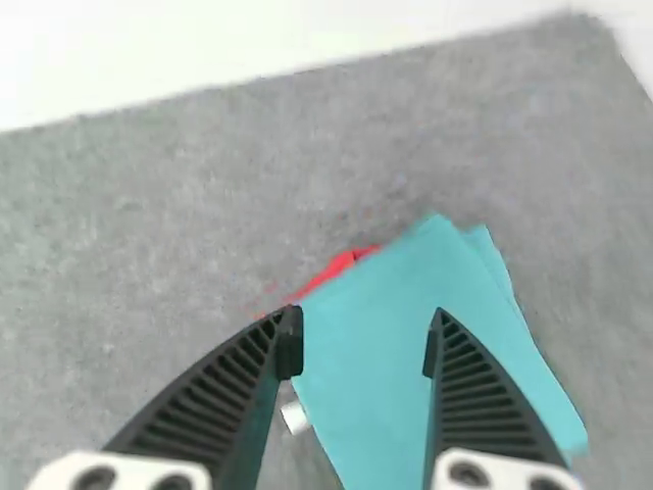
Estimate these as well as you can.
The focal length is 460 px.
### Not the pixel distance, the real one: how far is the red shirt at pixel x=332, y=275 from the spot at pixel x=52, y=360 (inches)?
Straight line: 7.9 inches.

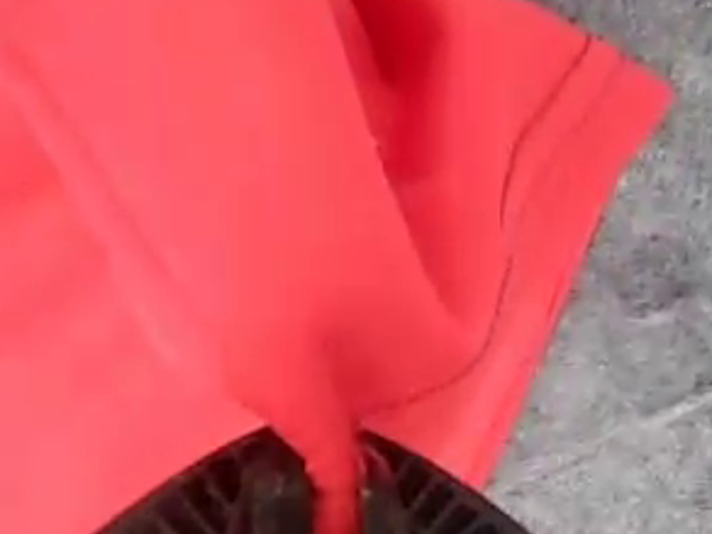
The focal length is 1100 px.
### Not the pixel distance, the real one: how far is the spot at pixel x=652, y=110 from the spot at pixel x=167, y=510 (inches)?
Straight line: 4.4 inches.

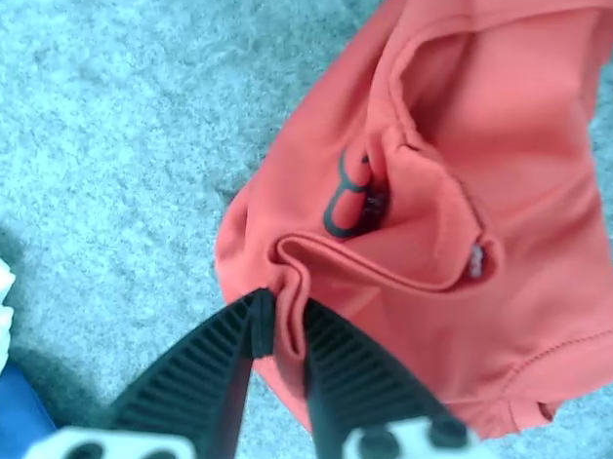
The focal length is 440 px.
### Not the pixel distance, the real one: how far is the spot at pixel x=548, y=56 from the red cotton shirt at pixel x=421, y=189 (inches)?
Straight line: 2.4 inches.

